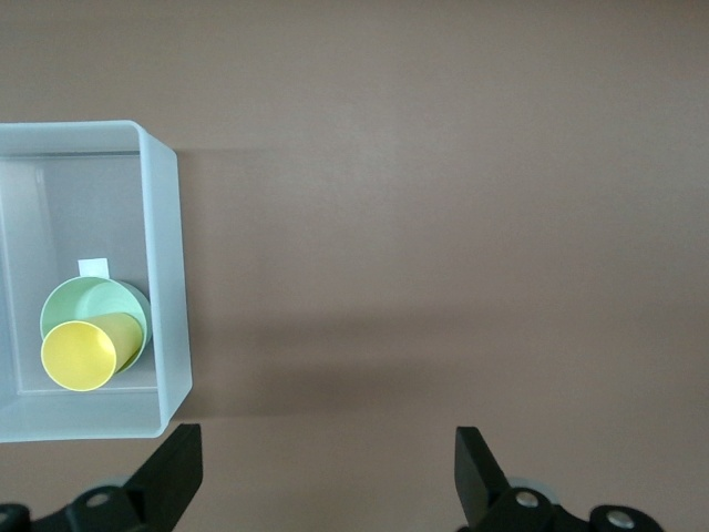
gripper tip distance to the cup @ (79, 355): 0.41 m
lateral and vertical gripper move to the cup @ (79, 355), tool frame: 0.29 m left, 0.05 m down
